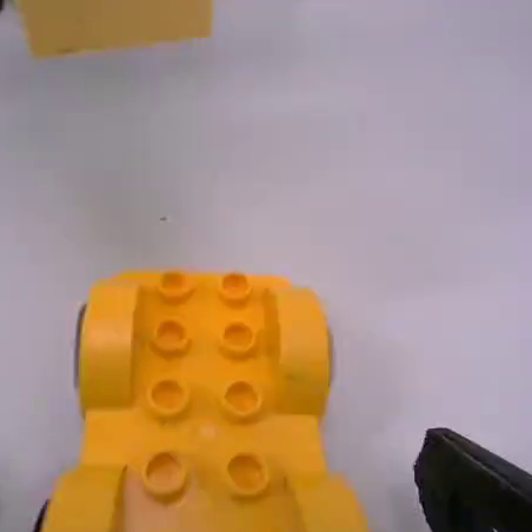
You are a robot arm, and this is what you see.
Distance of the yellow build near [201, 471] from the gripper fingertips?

5 mm.

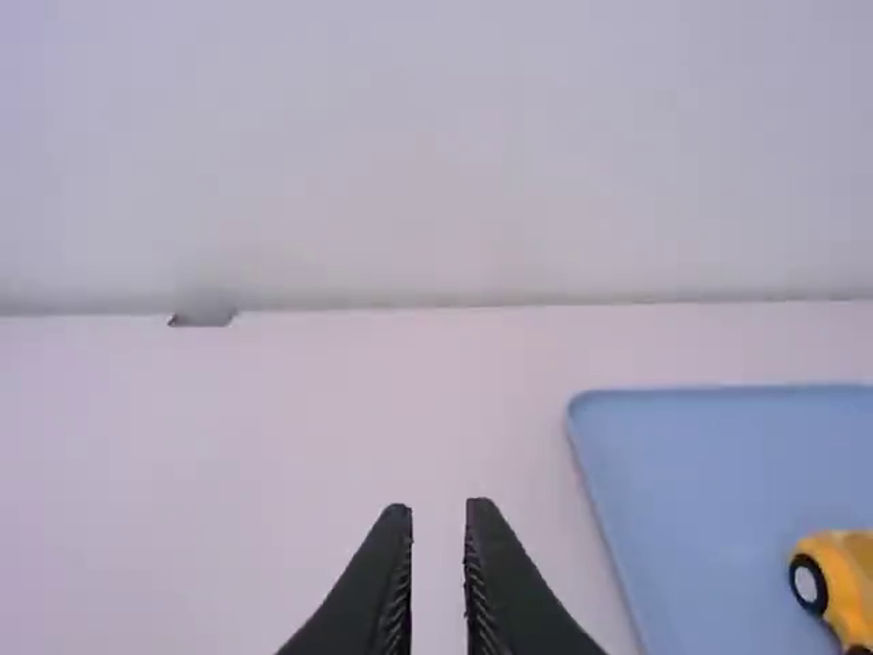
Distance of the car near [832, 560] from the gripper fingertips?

278 mm.

